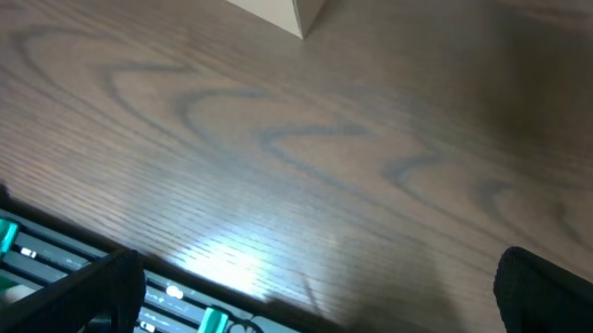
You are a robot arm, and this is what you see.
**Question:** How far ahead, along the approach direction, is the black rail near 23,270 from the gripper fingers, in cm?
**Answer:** 20.8cm

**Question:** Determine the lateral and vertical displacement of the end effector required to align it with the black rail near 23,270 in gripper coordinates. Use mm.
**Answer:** left by 297mm / down by 201mm

